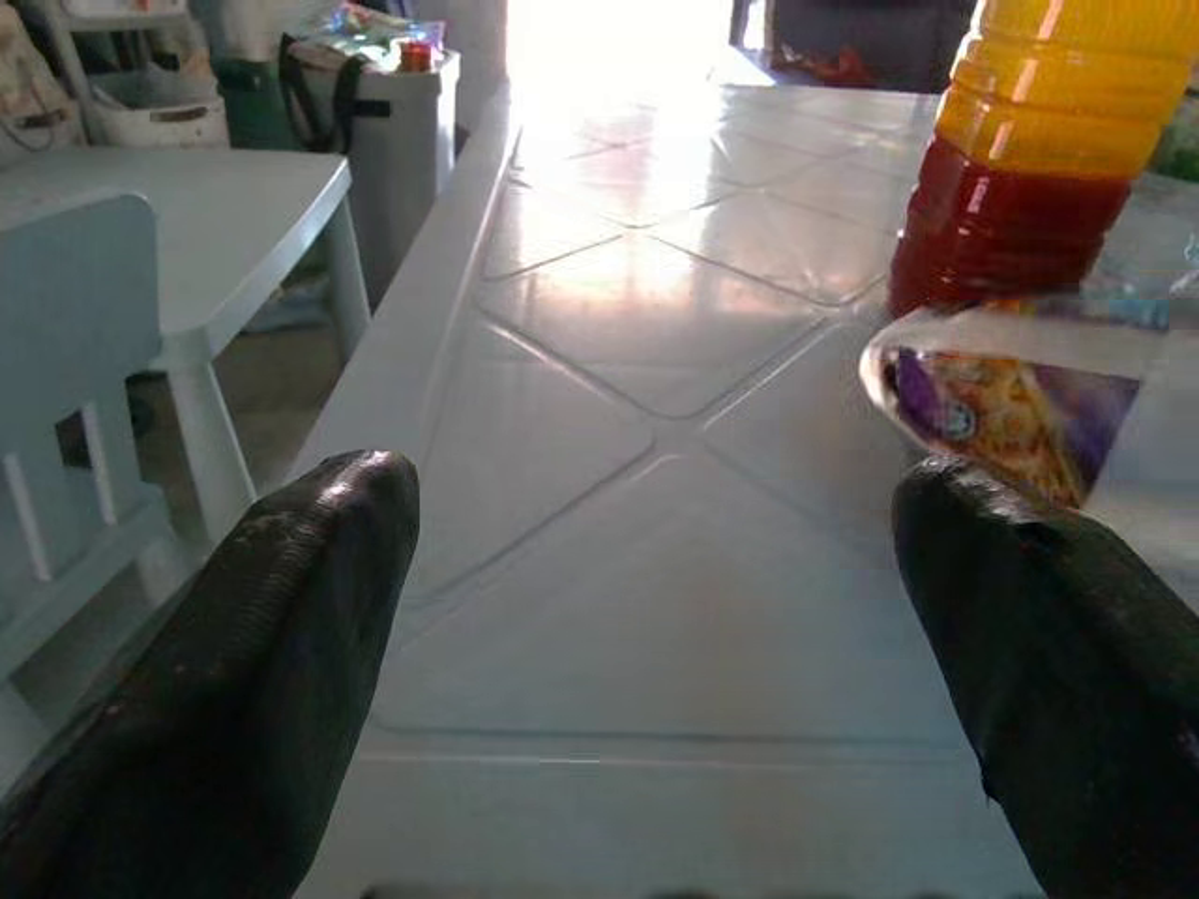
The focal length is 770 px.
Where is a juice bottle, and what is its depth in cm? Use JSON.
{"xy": [1063, 94], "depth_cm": 23.3}
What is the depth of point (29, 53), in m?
1.223
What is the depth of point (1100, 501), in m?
0.175
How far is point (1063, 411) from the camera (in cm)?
18.7
